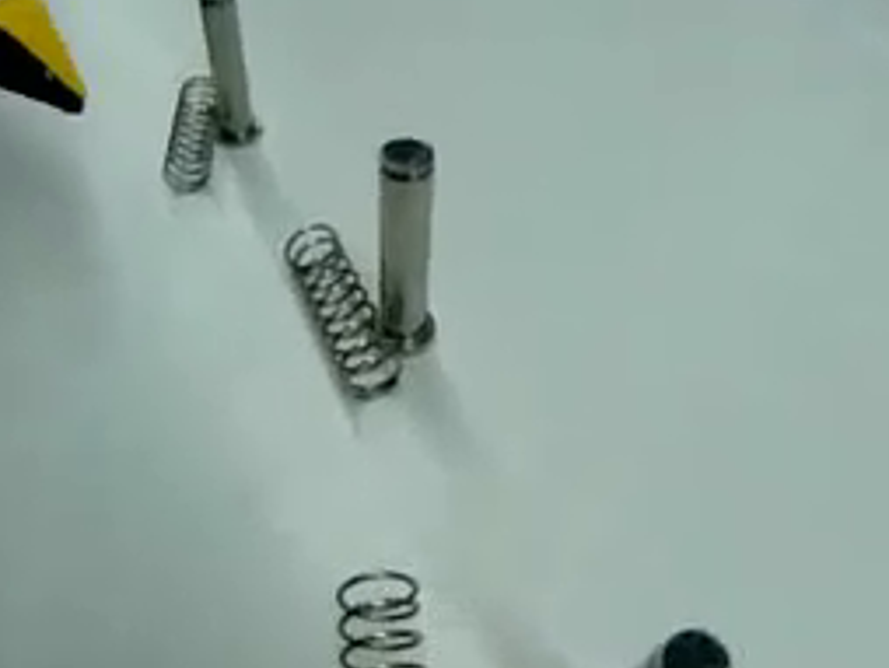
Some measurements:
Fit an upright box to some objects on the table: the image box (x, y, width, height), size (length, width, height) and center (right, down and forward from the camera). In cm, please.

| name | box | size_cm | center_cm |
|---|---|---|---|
| silver metal cylinder | [378, 136, 60, 221] | [1.3, 1.1, 5.7] | [-0.8, -1.6, 16.9] |

